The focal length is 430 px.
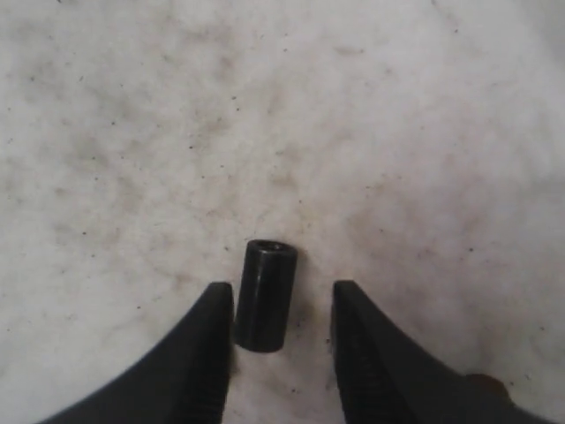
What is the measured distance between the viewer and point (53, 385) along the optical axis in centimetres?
16.6

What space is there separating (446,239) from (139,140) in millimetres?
114

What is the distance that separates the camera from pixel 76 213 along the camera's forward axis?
16.1cm

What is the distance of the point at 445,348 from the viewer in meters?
0.15

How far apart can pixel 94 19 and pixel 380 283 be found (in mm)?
137

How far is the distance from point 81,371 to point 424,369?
0.453 feet

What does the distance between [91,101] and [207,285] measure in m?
0.08

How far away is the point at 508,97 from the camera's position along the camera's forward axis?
0.15 meters

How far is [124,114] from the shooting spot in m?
0.16

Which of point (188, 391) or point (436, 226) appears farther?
point (436, 226)

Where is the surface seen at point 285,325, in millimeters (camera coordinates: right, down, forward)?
(1, 45, 148)

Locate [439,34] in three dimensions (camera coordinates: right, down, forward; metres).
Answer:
(0.052, -0.053, 0.147)

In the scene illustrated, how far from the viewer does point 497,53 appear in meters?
0.14

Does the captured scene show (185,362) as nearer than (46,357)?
Yes

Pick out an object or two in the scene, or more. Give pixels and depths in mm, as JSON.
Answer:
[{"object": "black sleeve", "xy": [263, 295], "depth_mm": 141}, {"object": "table", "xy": [131, 132], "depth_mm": 157}]

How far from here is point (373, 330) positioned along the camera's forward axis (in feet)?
0.29

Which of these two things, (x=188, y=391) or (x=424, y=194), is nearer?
(x=188, y=391)

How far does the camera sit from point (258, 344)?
142 mm
